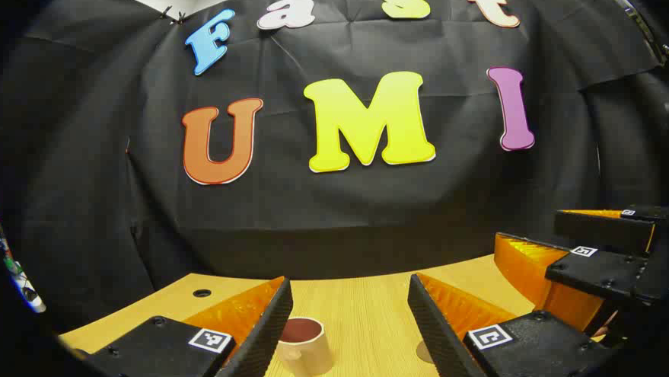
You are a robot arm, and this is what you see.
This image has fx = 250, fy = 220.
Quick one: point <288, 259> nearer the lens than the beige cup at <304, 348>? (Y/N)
N.

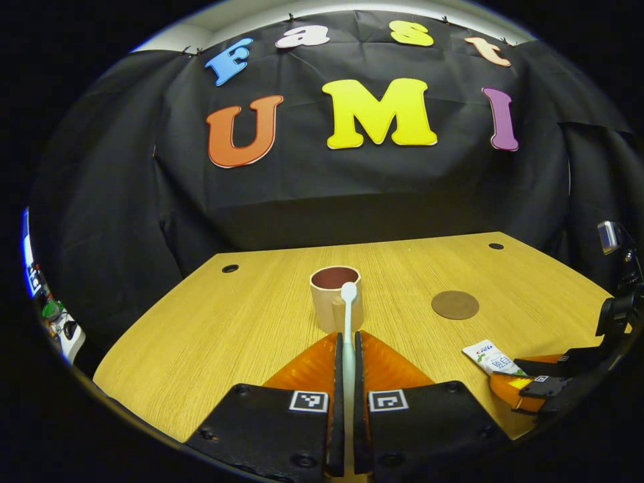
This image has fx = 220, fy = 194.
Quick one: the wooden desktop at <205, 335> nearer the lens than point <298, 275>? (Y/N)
Y.

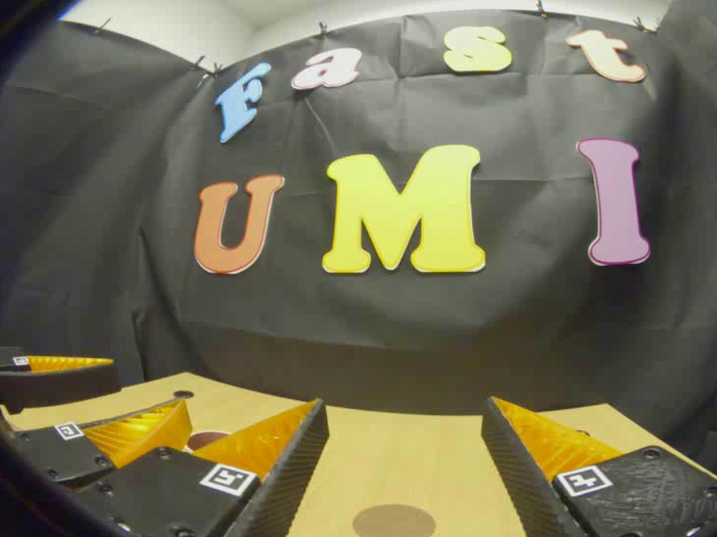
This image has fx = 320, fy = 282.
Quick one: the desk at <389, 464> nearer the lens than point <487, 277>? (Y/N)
Y.

